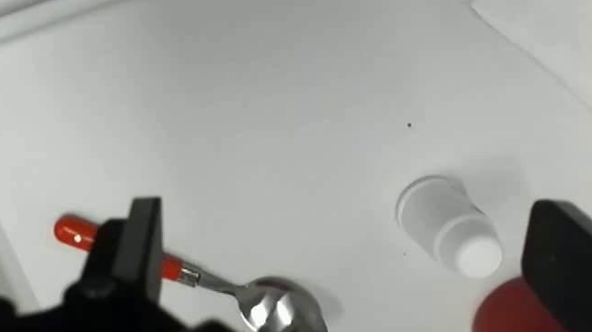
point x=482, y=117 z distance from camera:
0.455 m
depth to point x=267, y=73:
0.423 m
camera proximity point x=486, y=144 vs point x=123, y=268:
point x=123, y=268
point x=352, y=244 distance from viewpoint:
0.475 m
